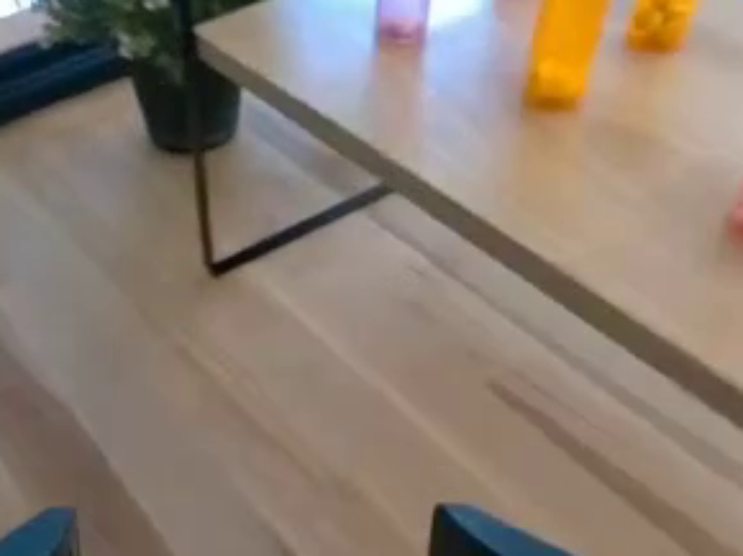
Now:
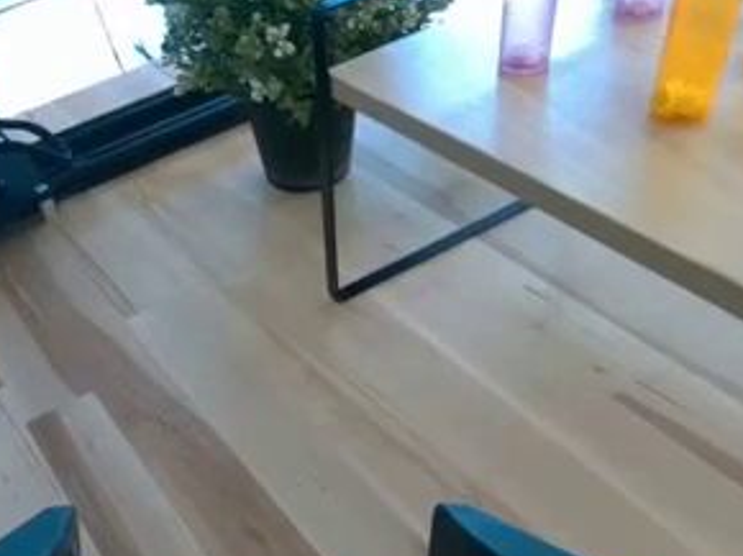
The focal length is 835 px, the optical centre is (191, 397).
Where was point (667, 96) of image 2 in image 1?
[540, 78]
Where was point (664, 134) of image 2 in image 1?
[536, 119]
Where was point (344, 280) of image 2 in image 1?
[220, 253]
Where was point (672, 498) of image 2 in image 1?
[536, 494]
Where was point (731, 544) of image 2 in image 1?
[590, 544]
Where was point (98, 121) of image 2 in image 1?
out of view
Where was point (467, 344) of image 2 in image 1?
[343, 326]
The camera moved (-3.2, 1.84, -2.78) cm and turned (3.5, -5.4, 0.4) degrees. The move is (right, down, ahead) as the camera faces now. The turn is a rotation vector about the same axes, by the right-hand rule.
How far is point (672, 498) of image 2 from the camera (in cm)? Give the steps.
Same point in image 1: (536, 494)
Lens distortion: small
With the camera's turn undone = (536, 494) rotated by (-3.5, 5.4, -0.4) degrees = (637, 549)
Parallax in y = 549 - 498 = 51 px
Pixels from centre = 549 - 397 = 152 px
Depth = (focal length * move down - pixels from centre * move ahead) / parallax = (835 * 1.84 - 152 * (-2.78)) / 51 = (1536.4 - (-422.56)) / 51 = 1958.96 / 51 = 38.4 cm
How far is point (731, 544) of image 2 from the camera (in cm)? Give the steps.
Same point in image 1: (590, 544)
Lens distortion: small
With the camera's turn undone = (590, 544) rotated by (-3.5, 5.4, -0.4) degrees = (699, 603)
Parallax in y = 603 - 544 = 59 px
Pixels from centre = 603 - 397 = 206 px
Depth = (focal length * move down - pixels from centre * move ahead) / parallax = (835 * 1.84 - 206 * (-2.78)) / 59 = (1536.4 - (-572.68)) / 59 = 2109.08 / 59 = 35.7 cm
